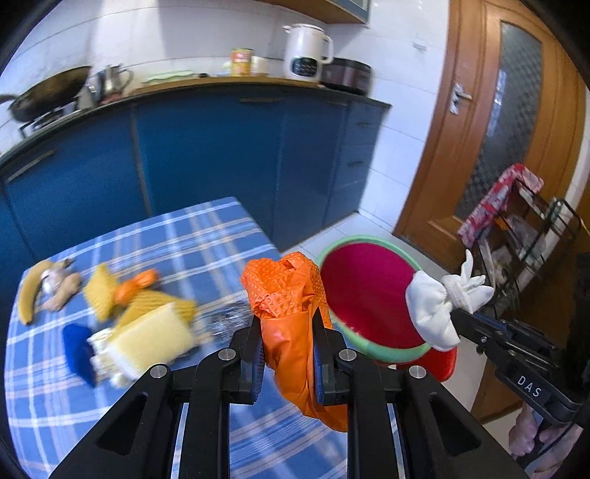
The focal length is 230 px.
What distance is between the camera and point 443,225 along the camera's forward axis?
110.7 centimetres

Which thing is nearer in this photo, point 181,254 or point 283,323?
point 283,323

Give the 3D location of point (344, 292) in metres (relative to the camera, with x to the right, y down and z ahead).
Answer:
(0.125, 0.094, 0.512)

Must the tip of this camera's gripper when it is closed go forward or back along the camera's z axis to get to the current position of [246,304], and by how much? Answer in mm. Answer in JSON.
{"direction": "forward", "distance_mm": 108}

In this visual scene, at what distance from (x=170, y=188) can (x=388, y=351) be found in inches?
24.14

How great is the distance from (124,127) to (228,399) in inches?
22.36

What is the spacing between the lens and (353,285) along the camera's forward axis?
493mm

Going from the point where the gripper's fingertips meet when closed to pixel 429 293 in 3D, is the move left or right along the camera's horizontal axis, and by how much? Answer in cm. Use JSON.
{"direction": "right", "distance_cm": 10.6}

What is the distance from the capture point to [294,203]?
97.8 cm

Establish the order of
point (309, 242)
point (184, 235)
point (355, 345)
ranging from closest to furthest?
1. point (355, 345)
2. point (184, 235)
3. point (309, 242)

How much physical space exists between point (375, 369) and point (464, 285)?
0.132m

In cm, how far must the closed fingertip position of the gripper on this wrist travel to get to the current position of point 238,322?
10.7

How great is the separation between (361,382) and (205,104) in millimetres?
632

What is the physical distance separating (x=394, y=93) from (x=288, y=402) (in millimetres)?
1418

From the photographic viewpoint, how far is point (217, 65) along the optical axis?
2.528 ft

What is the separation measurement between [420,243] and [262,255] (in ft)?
4.156

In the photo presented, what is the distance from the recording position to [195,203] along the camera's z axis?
0.628 m

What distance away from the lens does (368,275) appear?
46.8cm

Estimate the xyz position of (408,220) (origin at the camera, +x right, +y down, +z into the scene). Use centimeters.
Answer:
(73.3, -19.8, 127.2)

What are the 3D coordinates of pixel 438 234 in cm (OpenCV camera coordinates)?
(88.8, -10.7, 115.1)

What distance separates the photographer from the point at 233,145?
60.5 centimetres

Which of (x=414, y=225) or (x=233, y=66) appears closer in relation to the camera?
(x=233, y=66)

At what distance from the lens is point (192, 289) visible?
0.280m

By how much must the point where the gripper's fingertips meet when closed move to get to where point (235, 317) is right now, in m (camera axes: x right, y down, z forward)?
(-0.056, 0.031, 0.089)

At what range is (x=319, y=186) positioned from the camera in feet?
3.410

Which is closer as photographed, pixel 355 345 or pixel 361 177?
pixel 355 345

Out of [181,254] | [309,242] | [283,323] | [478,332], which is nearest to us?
[283,323]
